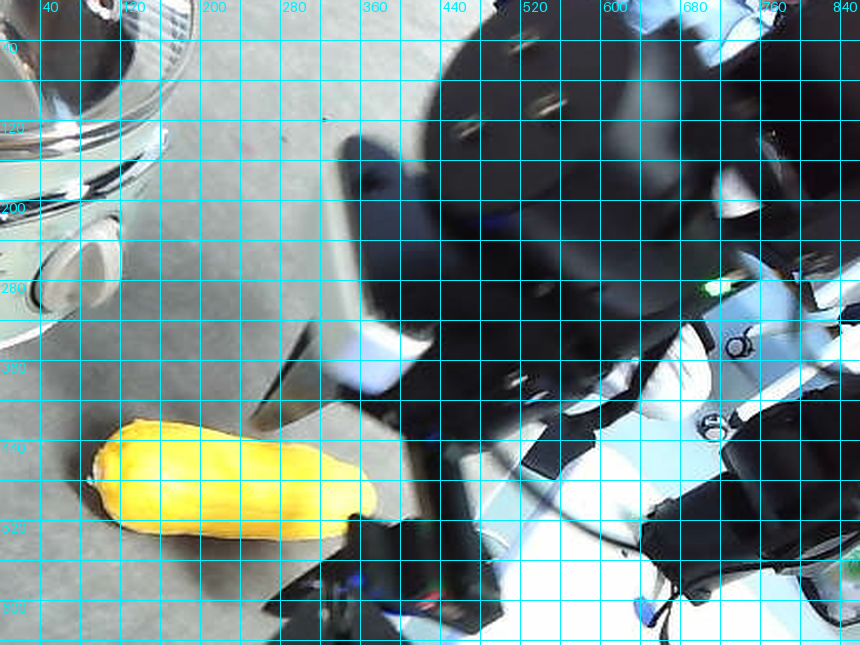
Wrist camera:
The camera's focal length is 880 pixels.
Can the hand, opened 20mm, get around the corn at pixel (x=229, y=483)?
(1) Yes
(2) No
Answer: (2) No
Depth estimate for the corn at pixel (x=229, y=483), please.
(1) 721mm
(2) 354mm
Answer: (2) 354mm
